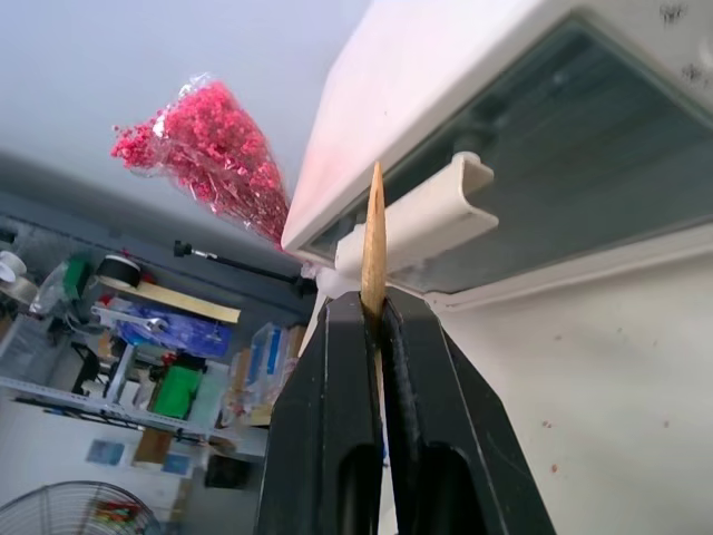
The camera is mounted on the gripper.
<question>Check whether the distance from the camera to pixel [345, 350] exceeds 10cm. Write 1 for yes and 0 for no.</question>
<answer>0</answer>
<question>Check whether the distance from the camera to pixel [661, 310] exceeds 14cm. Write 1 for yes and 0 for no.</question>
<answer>1</answer>
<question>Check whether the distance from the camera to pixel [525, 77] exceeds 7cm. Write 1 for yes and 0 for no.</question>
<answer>1</answer>
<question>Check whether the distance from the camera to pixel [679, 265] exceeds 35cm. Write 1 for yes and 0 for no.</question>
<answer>0</answer>
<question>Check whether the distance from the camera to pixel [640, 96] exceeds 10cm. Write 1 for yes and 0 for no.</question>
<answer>1</answer>
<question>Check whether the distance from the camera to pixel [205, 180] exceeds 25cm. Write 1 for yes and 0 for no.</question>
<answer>1</answer>
